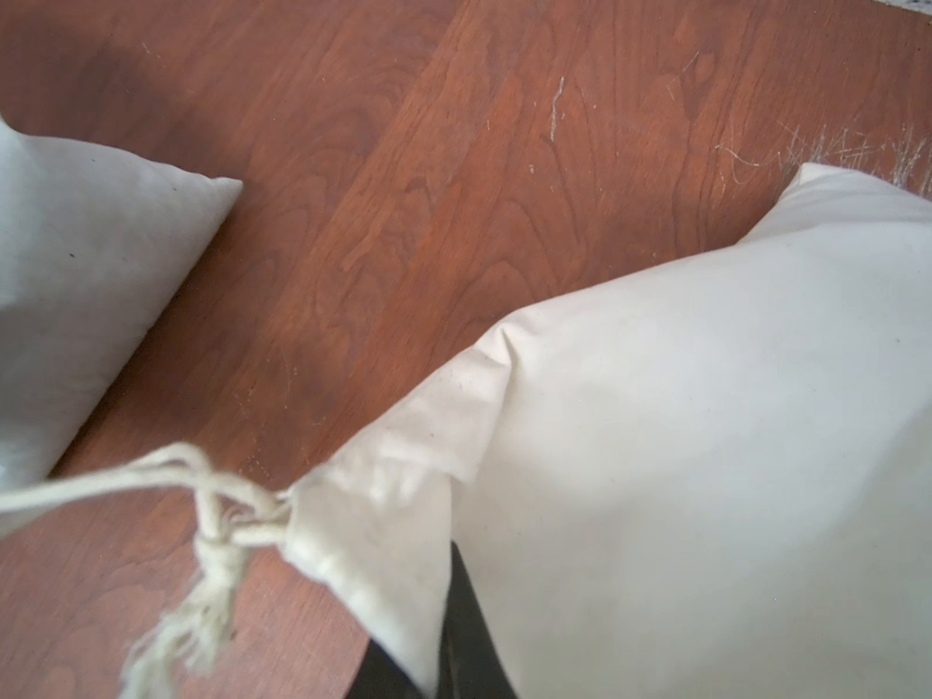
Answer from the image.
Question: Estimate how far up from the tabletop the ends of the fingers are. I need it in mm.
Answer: Approx. 102mm.

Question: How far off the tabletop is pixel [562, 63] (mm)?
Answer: Approx. 0mm.

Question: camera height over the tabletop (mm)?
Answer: Approx. 208mm.

